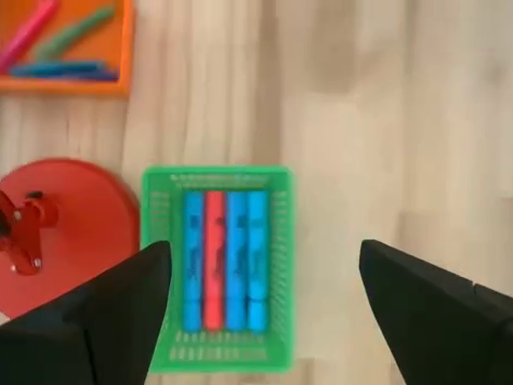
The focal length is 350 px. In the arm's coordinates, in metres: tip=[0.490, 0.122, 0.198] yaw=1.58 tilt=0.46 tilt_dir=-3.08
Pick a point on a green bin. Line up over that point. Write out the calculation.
Green bin: pixel (279, 269)
Where the gripper would land: (256, 244)
Offset right in the picture ~ 0.018 m
Offset up in the picture ~ -0.019 m
Picture right, in the arm's axes = (cos(yaw), sin(yaw)) = (cos(1.58), sin(1.58)) = (-0.009, 1.000)
Picture up, in the arm's axes = (-sin(yaw), cos(yaw)) = (-1.000, -0.009)
Move = offset right * picture right + offset up * picture up = 0.018 * (-0.009, 1.000) + (-0.019) * (-1.000, -0.009) = (0.019, 0.018) m
Target = tip + move = (0.490, 0.122) + (0.019, 0.018) = (0.509, 0.140) m
Distance to move = sqrt(0.019**2 + 0.018**2) = 0.026 m
Lined up already (within 0.02 m)? 0.026 >= 0.02, so no
